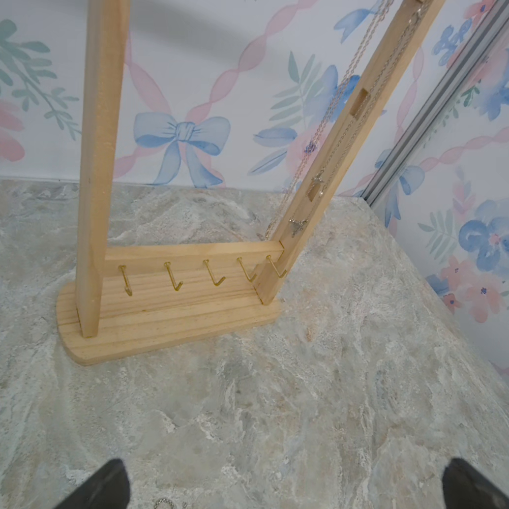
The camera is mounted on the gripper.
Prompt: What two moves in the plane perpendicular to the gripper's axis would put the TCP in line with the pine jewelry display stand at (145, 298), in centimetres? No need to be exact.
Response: left 16 cm; down 9 cm

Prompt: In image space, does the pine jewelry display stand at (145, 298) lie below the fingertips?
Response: no

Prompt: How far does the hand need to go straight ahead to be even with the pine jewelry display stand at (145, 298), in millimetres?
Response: 259 mm

